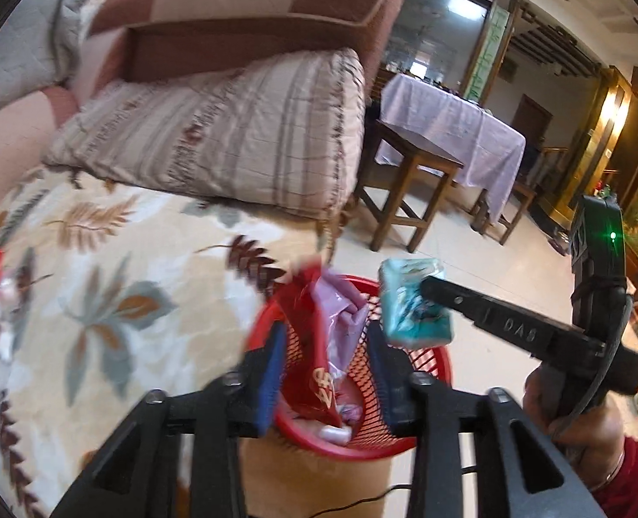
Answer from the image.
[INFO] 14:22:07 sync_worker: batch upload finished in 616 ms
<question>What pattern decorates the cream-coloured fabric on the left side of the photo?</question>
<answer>It has a print of leaves in grey-blue, brown and tan tones.</answer>
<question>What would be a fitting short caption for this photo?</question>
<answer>Gripper above a red basket beside a sofa</answer>
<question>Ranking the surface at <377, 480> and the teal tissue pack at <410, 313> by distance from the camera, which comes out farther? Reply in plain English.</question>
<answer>The surface at <377, 480> lies farther out.</answer>
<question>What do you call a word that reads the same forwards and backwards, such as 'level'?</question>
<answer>A palindrome</answer>
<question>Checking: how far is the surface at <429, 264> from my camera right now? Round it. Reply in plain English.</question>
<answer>Maybe 21 centimeters.</answer>
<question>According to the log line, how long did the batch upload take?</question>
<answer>616 ms</answer>
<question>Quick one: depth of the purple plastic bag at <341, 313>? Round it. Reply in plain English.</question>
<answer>Around 12 centimeters.</answer>
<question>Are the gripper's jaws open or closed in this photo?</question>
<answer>Open</answer>
